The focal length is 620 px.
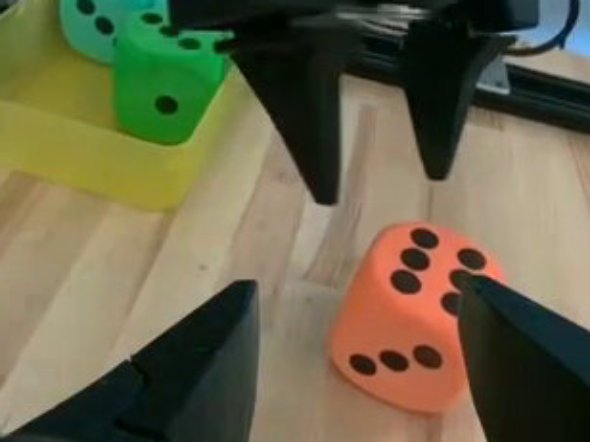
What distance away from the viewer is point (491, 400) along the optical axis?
0.092 meters

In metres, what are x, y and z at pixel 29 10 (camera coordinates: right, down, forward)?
(-0.219, -0.175, 0.516)

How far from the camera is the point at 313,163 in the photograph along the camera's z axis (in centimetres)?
25.4

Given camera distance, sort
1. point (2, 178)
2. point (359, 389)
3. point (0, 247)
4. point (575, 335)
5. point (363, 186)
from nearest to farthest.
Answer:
point (575, 335)
point (359, 389)
point (0, 247)
point (2, 178)
point (363, 186)

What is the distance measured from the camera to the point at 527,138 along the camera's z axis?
599mm

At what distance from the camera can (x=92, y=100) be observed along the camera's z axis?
0.531m

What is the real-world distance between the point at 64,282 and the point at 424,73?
0.251 m

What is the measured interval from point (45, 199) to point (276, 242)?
0.165 meters

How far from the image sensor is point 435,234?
36.0cm

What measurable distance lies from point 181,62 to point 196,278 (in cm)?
15.7

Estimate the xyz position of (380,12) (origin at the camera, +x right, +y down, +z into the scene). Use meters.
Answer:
(0.036, -0.088, 0.259)

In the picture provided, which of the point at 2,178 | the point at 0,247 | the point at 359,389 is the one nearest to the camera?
the point at 359,389

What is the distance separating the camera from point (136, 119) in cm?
48.4

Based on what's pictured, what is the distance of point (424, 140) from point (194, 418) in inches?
10.51

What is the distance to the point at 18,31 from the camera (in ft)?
1.657

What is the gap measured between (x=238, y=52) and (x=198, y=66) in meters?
0.212

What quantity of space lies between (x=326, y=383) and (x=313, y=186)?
0.522ft

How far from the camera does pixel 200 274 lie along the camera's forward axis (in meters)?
0.416

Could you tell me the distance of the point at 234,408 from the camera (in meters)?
0.087

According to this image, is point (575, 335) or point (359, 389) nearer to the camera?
point (575, 335)

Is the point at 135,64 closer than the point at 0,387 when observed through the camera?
No

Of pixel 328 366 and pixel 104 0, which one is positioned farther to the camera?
pixel 104 0

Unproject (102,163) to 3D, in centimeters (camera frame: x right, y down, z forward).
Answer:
(-13.2, -4.0, 43.0)
